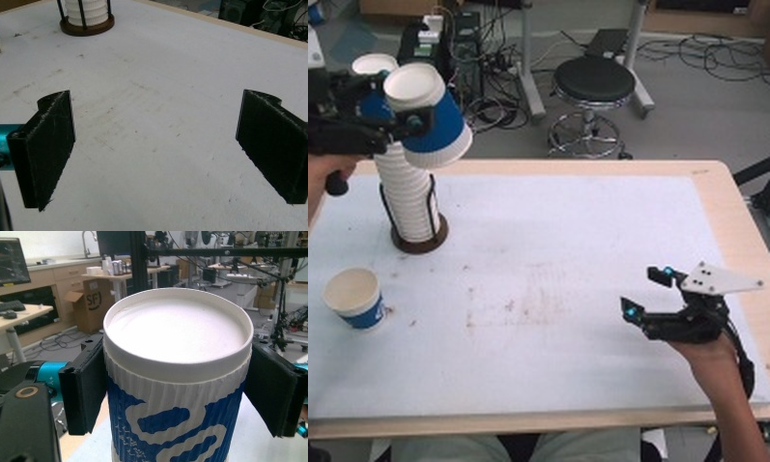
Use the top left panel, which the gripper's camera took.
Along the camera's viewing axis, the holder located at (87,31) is 418 mm out.
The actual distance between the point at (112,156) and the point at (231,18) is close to 1550 mm.
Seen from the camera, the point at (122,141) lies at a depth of 240 mm.
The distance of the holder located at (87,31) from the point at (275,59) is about 313 mm.
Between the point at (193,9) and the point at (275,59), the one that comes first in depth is the point at (275,59).
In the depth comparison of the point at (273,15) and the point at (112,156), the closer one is the point at (112,156).
